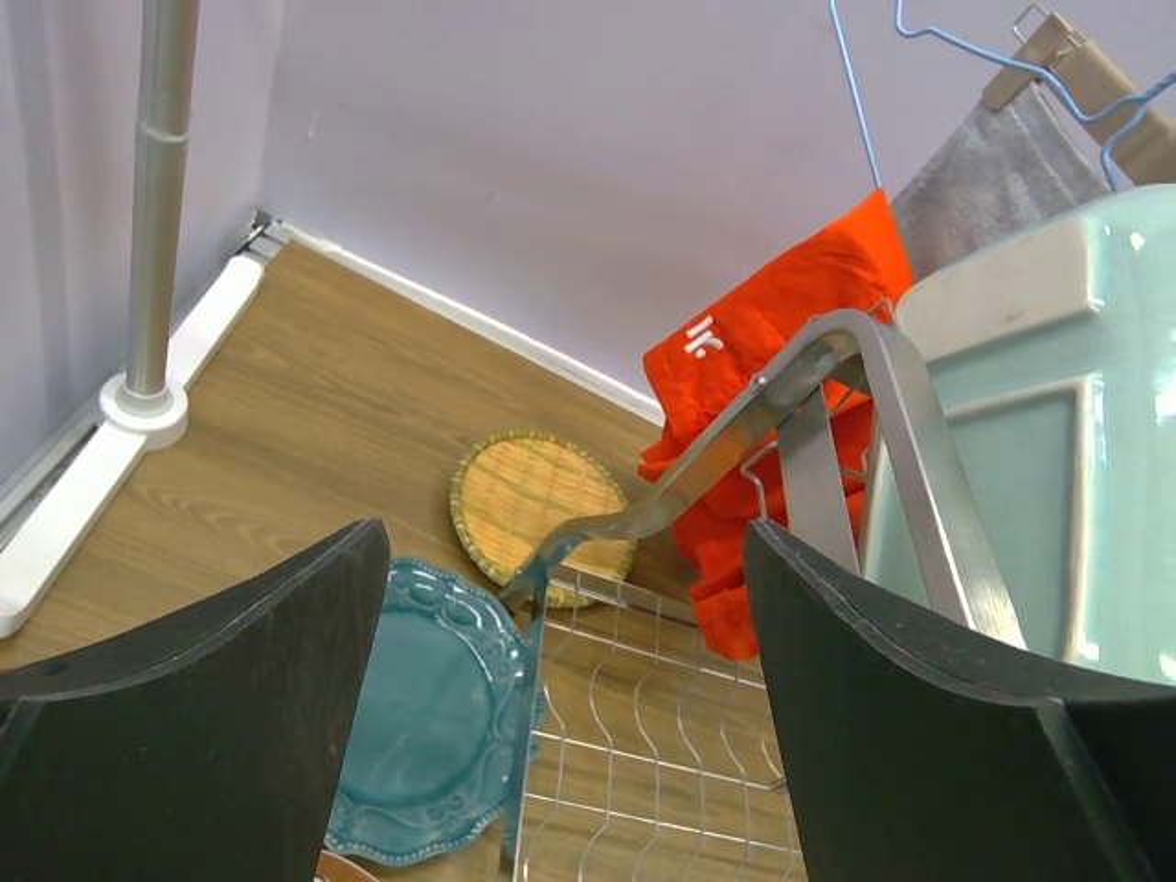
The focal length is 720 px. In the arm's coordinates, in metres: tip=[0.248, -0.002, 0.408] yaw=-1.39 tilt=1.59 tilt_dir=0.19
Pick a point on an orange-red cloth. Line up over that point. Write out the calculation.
Orange-red cloth: pixel (851, 267)
Spot straight below the gripper: (273, 877)
Error right in the image ~ 0.232 m
Error up in the image ~ 0.327 m
Image right, in the arm's axes = (cos(yaw), sin(yaw)) = (cos(-1.39), sin(-1.39)) = (0.180, -0.984)
Image up, in the arm's axes = (-sin(yaw), cos(yaw)) = (0.984, 0.180)
Move = error right * image right + error up * image up = 0.232 * (0.180, -0.984) + 0.327 * (0.984, 0.180) = (0.364, -0.169) m
Goal = tip + move = (0.248, -0.002) + (0.364, -0.169) = (0.612, -0.171) m
Distance to move = sqrt(0.364**2 + (-0.169)**2) = 0.401 m
Lined up before moving (within 0.02 m)? 0.401 >= 0.02, so no
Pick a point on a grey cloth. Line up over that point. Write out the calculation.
Grey cloth: pixel (1006, 173)
Spot straight below the gripper: (273, 877)
Error right in the image ~ 0.282 m
Error up in the image ~ 0.344 m
Image right, in the arm's axes = (cos(yaw), sin(yaw)) = (cos(-1.39), sin(-1.39)) = (0.180, -0.984)
Image up, in the arm's axes = (-sin(yaw), cos(yaw)) = (0.984, 0.180)
Move = error right * image right + error up * image up = 0.282 * (0.180, -0.984) + 0.344 * (0.984, 0.180) = (0.389, -0.216) m
Goal = tip + move = (0.248, -0.002) + (0.389, -0.216) = (0.637, -0.218) m
Distance to move = sqrt(0.389**2 + (-0.216)**2) = 0.445 m
Lined up before moving (within 0.02 m)? 0.445 >= 0.02, so no
